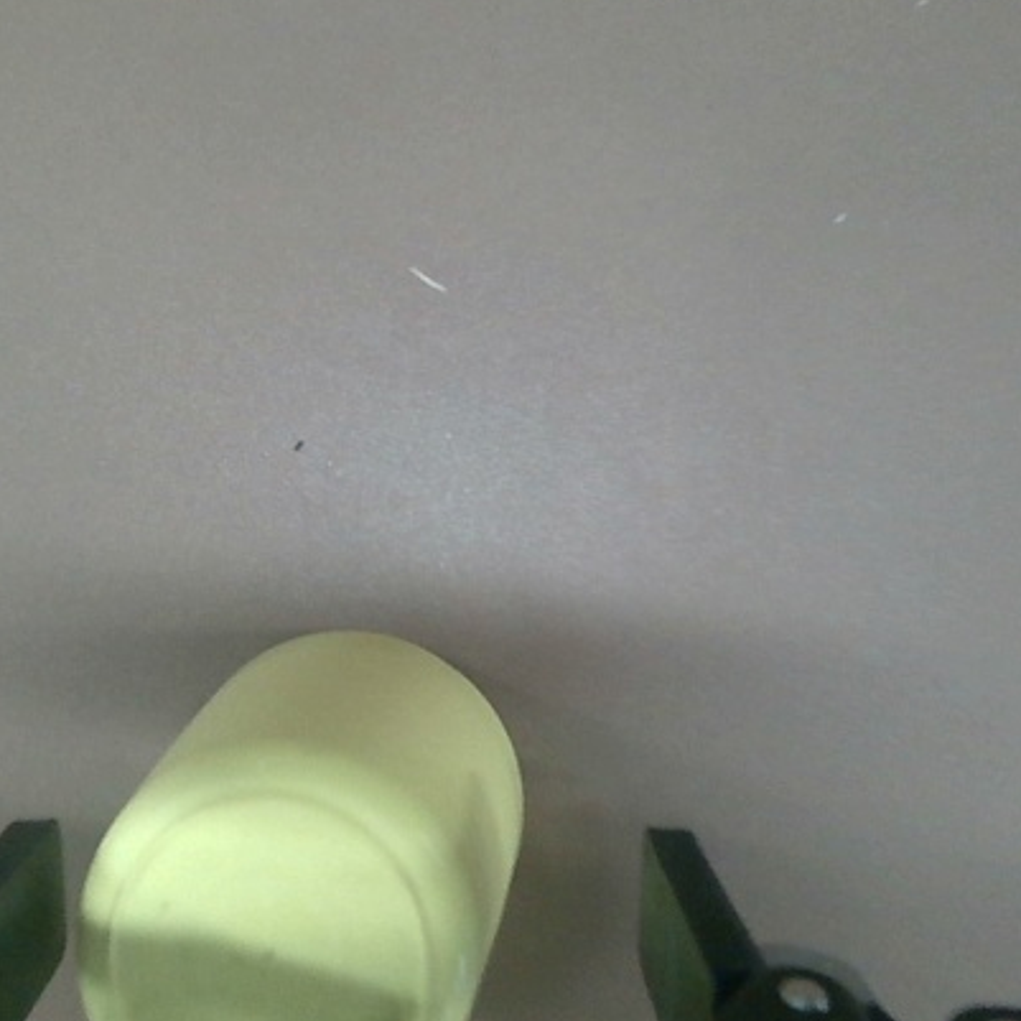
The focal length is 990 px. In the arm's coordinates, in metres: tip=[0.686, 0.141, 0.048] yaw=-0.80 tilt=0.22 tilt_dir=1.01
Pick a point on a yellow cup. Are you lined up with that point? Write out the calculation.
Yellow cup: at (294, 900)
Where the gripper would land: (361, 854)
Error right in the image ~ -0.005 m
Error up in the image ~ 0.003 m
Image right, in the arm's axes = (cos(yaw), sin(yaw)) = (cos(-0.80), sin(-0.80)) = (0.697, -0.717)
Image up, in the arm's axes = (-sin(yaw), cos(yaw)) = (0.717, 0.697)
Move = error right * image right + error up * image up = -0.005 * (0.697, -0.717) + 0.003 * (0.717, 0.697) = (-0.001, 0.006) m
Goal = tip + move = (0.686, 0.141) + (-0.001, 0.006) = (0.685, 0.147) m
Distance to move = sqrt((-0.001)**2 + 0.006**2) = 0.006 m
Lined up (within 0.02 m)? 0.006 < 0.02, so yes
